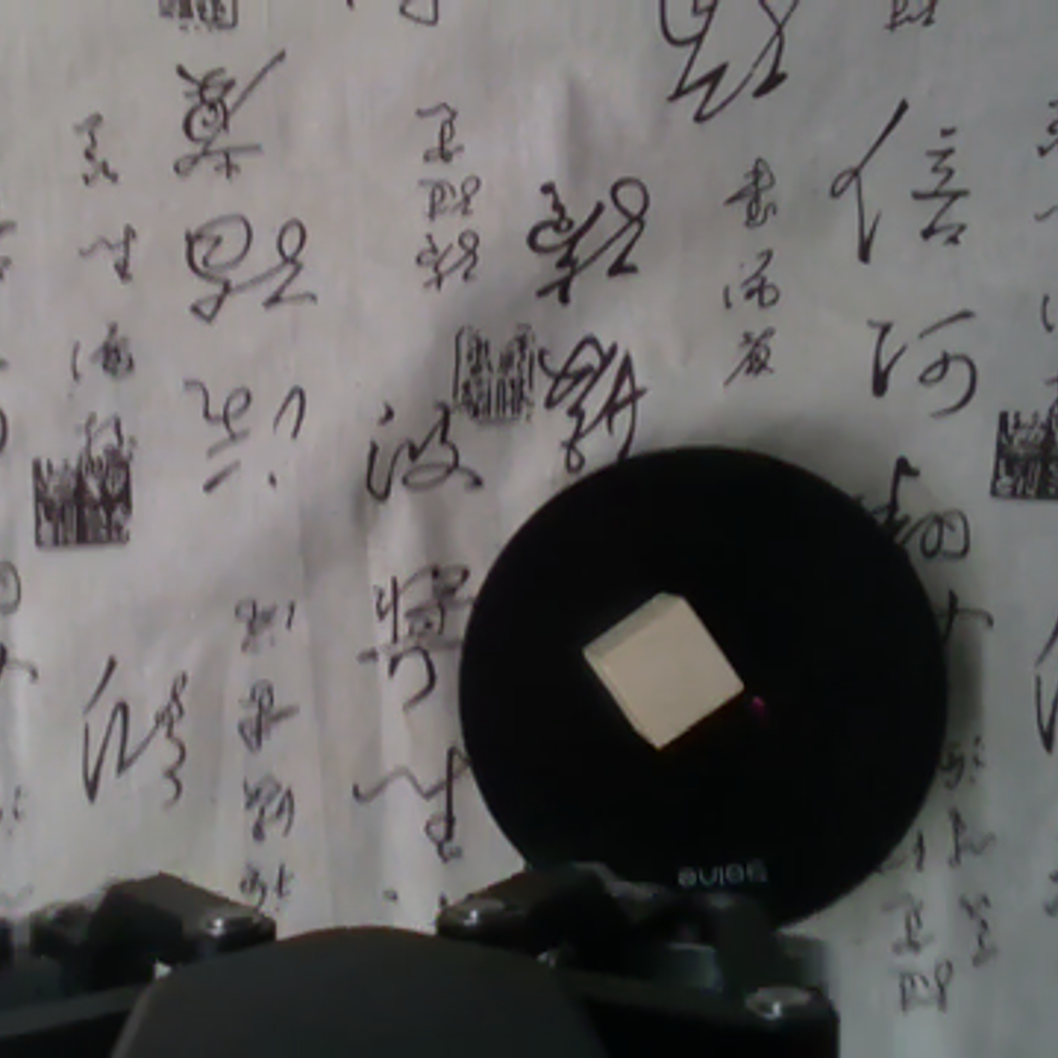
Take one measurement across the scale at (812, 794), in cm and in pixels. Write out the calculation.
Actual size ≈ 14.8 cm
Opposite edges: (471, 617), (943, 729)
Apparent size = sqrt((943 - 471)^2 + (729 - 617)^2) = 485 px
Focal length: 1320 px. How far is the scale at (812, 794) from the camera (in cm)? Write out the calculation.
Distance from the camera = focal length * actual size / apparent size = 1320 * 14.8 / 485 = 40.3 cm
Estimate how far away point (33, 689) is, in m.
0.42
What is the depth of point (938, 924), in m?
0.42
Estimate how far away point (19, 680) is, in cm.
42.4
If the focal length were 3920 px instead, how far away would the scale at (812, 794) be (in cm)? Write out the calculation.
Distance from the camera = focal length * actual size / apparent size = 3920 * 14.8 / 485 = 119.6 cm
